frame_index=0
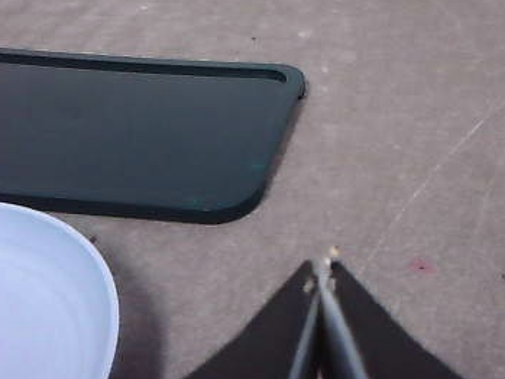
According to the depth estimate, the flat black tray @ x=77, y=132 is 405 mm from the camera.
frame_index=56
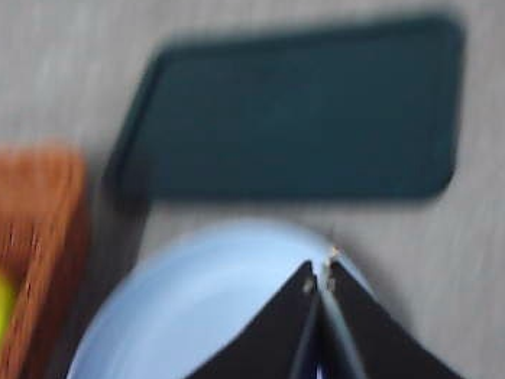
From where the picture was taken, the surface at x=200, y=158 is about 477 mm away.
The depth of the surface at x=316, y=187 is 422 mm.
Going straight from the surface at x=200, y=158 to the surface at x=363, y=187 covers 130 mm.
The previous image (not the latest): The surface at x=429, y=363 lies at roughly 89 mm from the camera.
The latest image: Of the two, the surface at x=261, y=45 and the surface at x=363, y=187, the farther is the surface at x=261, y=45.
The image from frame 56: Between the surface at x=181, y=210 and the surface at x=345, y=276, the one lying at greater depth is the surface at x=181, y=210.
